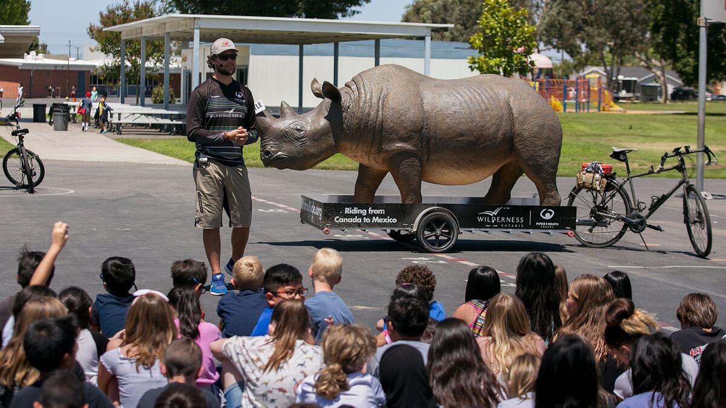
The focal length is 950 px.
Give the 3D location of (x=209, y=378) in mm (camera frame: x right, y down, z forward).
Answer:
(-874, 994, 5438)

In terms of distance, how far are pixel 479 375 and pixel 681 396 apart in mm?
1004

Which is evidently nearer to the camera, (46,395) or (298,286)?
(46,395)

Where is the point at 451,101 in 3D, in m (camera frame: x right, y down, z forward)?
(1.14, -1.32, 12.25)

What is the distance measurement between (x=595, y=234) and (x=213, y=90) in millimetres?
6510

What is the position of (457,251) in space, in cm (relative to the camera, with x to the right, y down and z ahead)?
(123, 62, 1244)

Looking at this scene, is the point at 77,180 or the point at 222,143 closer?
the point at 222,143

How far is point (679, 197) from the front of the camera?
1945cm

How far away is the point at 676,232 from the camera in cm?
1516

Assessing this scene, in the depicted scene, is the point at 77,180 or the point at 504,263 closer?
the point at 504,263

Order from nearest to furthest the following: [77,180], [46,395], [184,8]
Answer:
[46,395] < [77,180] < [184,8]

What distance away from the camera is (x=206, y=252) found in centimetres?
930

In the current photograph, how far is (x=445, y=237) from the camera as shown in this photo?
1224 centimetres

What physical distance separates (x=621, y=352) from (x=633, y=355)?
75cm

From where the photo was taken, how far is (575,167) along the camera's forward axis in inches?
1032

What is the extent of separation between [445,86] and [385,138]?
1.16 metres

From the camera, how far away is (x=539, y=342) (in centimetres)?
580

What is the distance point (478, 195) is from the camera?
65.9 ft

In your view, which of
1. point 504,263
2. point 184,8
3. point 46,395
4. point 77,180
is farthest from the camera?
point 184,8

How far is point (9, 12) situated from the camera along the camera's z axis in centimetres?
5944

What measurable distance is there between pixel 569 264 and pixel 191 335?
6963 millimetres

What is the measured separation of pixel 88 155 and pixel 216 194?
18.0m

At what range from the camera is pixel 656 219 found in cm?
1662
